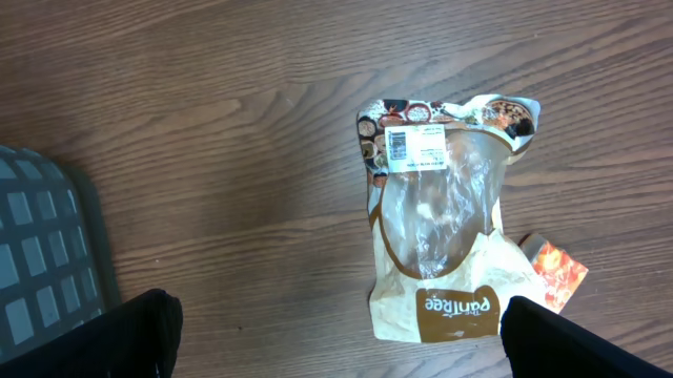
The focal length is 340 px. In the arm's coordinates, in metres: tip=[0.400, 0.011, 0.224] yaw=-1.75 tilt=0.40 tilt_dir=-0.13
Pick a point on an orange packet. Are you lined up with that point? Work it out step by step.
Orange packet: at (562, 272)
Spot straight below the gripper: (341, 212)
Gap right in the image ≈ 0.193 m
Gap up in the image ≈ -0.048 m
Image right, in the arm's axes = (cos(yaw), sin(yaw)) = (cos(-1.75), sin(-1.75)) = (-0.178, -0.984)
Image up, in the arm's axes = (-sin(yaw), cos(yaw)) = (0.984, -0.178)
Move = gap right × image right + gap up × image up = 0.193 × (-0.178, -0.984) + (-0.048) × (0.984, -0.178) = (-0.082, -0.181) m
Goal = tip + move = (0.400, 0.011) + (-0.082, -0.181) = (0.318, -0.170) m
Length of the move = √((-0.082)² + (-0.181)²) = 0.199 m
Lined up (within 0.02 m)? 0.199 ≥ 0.02, so no
